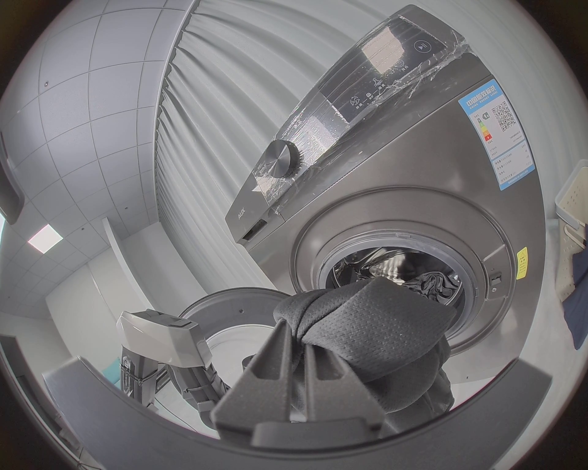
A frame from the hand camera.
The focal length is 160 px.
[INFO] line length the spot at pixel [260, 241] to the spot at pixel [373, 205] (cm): 26.7
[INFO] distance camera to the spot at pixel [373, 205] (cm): 20.6
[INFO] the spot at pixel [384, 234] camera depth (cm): 21.3
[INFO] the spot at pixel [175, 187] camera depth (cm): 182.6
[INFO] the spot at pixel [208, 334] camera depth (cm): 30.0
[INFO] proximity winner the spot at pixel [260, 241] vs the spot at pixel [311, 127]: spot at pixel [311, 127]
